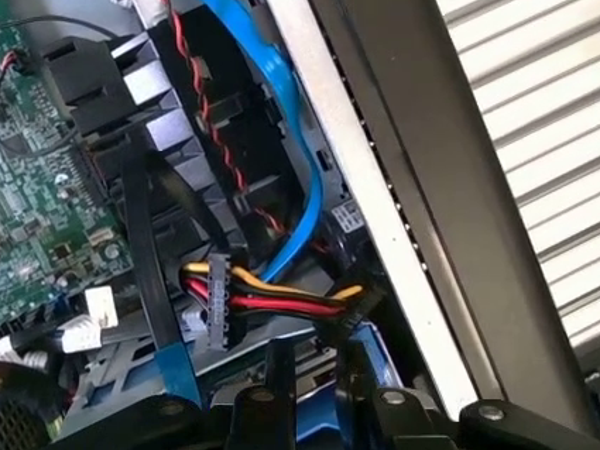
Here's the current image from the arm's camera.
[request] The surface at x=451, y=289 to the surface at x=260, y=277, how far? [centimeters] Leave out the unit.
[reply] 8.4
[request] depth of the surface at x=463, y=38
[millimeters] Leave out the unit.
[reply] 345
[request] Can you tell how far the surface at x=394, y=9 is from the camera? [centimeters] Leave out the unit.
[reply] 15.5
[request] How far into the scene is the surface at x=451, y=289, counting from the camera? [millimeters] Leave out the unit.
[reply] 172
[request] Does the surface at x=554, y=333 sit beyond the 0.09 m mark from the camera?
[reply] yes
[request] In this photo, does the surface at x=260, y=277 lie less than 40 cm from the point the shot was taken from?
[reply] yes
